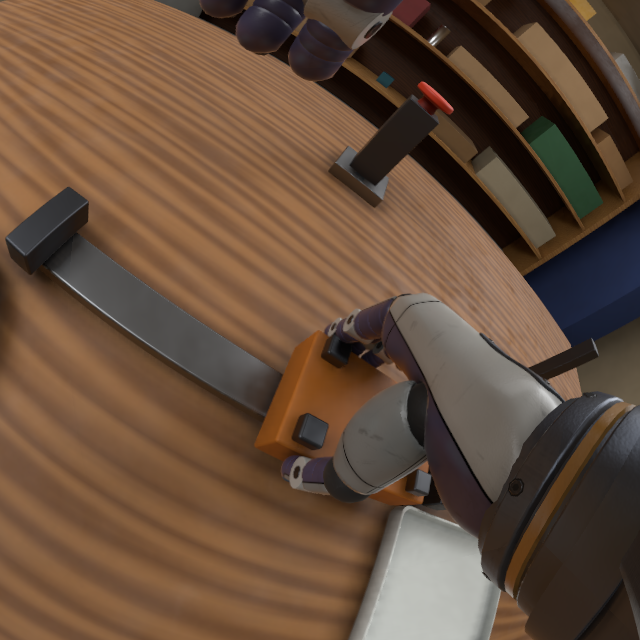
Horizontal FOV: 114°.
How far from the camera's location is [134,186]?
0.744 ft

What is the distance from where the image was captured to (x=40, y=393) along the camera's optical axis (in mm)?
132

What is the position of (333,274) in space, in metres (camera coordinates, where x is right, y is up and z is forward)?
(0.013, 0.045, 0.315)

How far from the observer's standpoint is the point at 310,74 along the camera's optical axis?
0.06m

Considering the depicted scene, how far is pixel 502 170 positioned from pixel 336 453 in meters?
3.07

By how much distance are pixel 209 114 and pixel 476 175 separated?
2.83m

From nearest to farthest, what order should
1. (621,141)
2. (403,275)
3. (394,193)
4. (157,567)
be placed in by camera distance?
(157,567)
(403,275)
(394,193)
(621,141)

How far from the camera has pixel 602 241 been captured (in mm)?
2337

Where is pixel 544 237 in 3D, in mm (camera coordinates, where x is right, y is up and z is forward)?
(2259, 830, 2606)

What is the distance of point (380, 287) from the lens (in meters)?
0.35

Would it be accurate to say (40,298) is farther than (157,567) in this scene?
Yes

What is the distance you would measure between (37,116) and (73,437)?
0.31 meters

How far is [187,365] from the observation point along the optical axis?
0.604ft

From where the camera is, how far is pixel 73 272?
16.1 cm

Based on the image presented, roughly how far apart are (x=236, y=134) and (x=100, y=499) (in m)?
0.39

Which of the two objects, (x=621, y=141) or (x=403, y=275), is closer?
(x=403, y=275)

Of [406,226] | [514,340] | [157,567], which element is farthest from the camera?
[514,340]

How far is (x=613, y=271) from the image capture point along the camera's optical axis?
209.5 cm

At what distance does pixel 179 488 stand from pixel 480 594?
1.098 feet

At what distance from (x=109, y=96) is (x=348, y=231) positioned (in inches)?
13.25

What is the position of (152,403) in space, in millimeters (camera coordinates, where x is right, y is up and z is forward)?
(-102, -51, 172)

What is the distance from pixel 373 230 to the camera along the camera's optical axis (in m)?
0.40

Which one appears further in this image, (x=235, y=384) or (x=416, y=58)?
(x=416, y=58)
